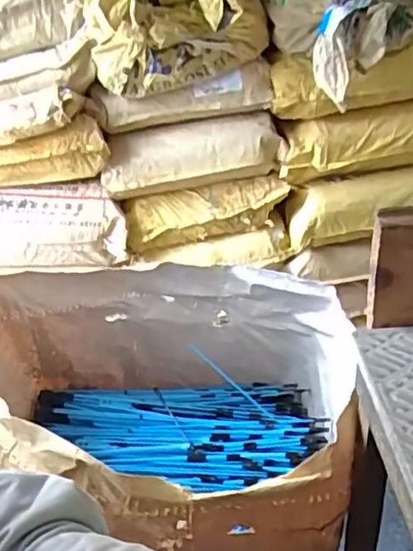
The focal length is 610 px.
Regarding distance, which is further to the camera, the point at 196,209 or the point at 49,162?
the point at 196,209

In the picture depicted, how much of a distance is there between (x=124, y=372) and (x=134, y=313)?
0.103 meters

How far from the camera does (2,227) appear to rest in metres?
1.367

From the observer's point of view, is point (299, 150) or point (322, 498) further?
point (299, 150)

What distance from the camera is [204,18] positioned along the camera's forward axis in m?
1.162

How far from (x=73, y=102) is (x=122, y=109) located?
0.366ft

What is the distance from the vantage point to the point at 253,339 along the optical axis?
771mm

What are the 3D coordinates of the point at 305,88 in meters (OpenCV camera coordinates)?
(0.198, -0.376, 1.292)

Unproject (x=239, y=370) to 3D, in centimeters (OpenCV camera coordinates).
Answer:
(4.5, 12.9, 81.9)

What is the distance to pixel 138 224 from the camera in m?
1.401

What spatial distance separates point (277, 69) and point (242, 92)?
0.083 m

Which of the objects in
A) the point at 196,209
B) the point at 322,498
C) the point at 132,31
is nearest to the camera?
the point at 322,498

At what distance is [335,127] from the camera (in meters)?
1.367

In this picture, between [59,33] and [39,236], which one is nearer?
[59,33]

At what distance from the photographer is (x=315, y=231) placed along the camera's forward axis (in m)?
1.436

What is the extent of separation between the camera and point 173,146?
135.8cm

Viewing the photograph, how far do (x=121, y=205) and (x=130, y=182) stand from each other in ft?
0.223

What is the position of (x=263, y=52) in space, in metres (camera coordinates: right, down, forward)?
(0.115, -0.458, 1.317)

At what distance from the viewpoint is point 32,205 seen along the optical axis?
1.357 m

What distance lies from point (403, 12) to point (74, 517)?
125.0cm

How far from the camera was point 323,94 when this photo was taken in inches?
49.08

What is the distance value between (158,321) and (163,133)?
70.5cm

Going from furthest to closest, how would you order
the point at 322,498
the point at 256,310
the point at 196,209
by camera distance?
1. the point at 196,209
2. the point at 256,310
3. the point at 322,498
